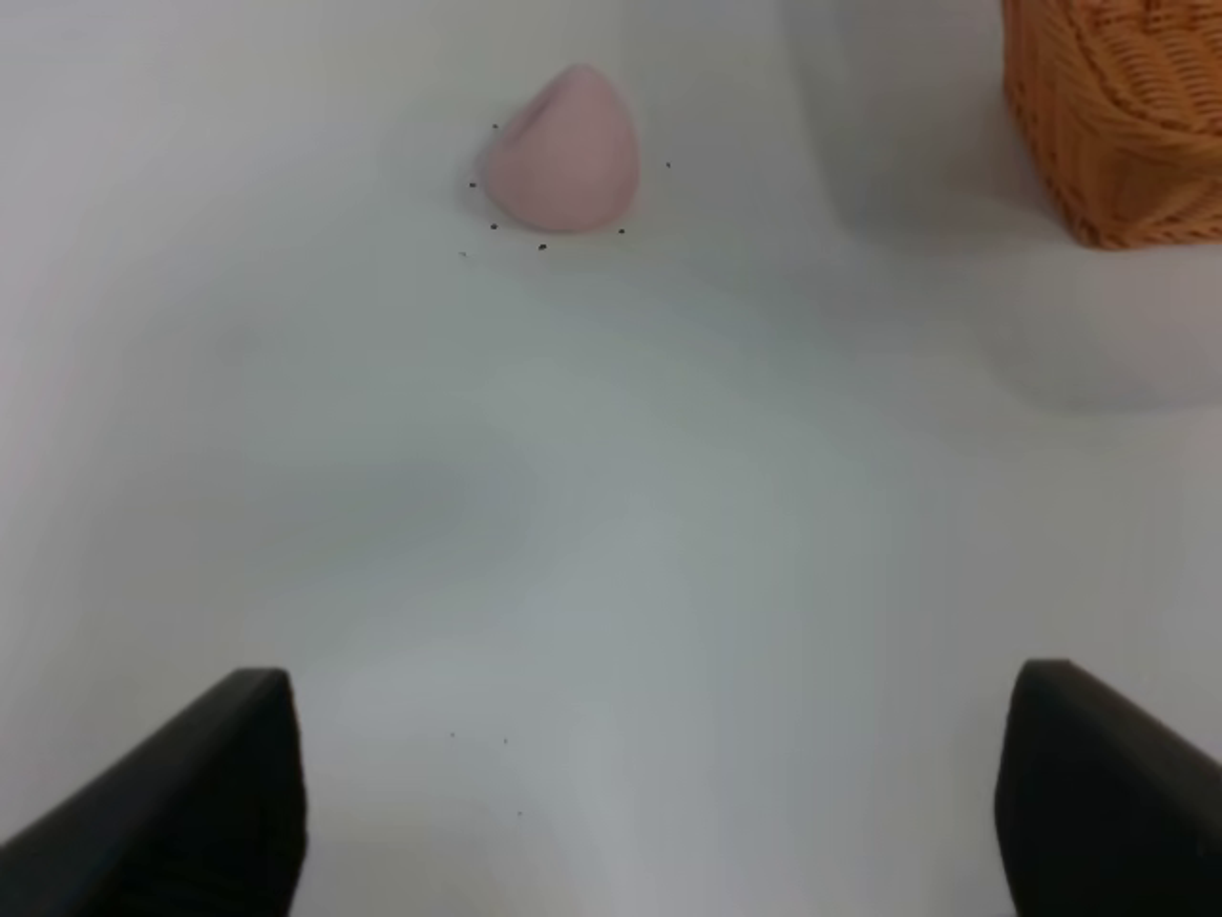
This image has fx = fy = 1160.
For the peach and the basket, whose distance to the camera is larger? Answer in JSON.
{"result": "peach"}

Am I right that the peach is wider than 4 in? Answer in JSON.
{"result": false}

